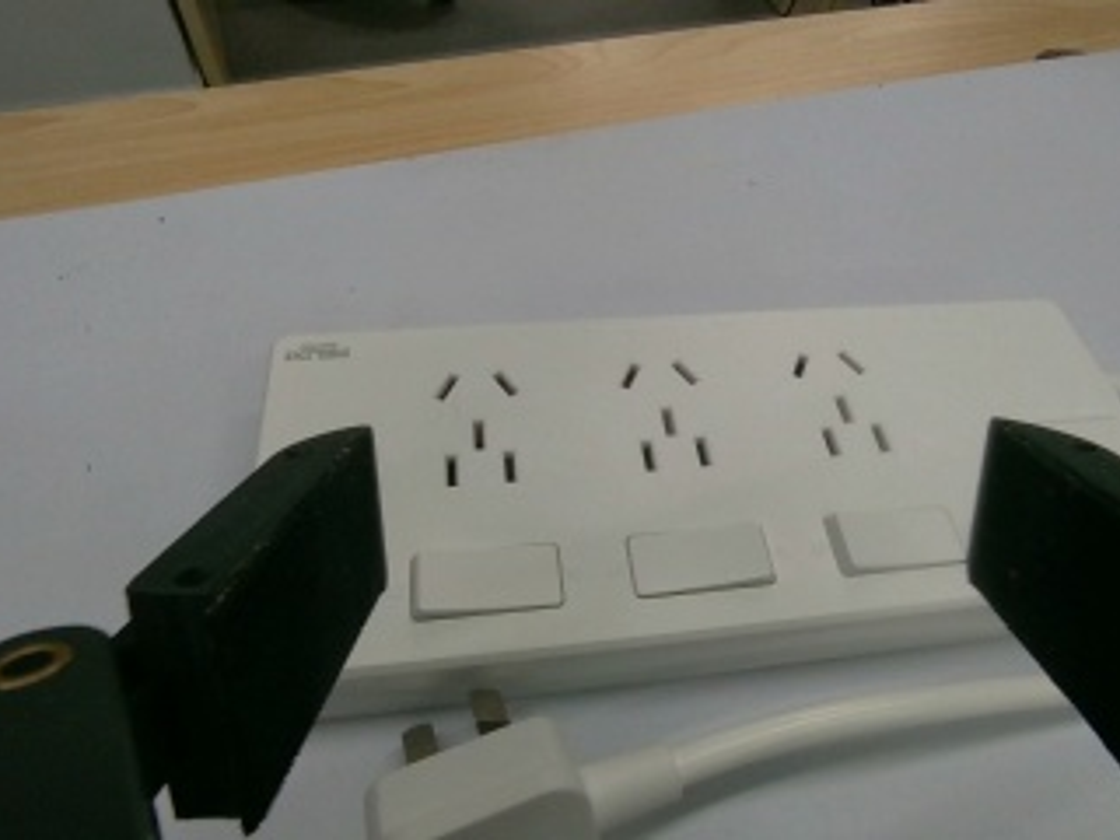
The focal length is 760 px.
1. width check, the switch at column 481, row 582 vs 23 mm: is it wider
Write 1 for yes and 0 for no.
0
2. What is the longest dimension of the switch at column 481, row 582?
Around 29 mm
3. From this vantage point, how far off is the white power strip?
Around 169 mm
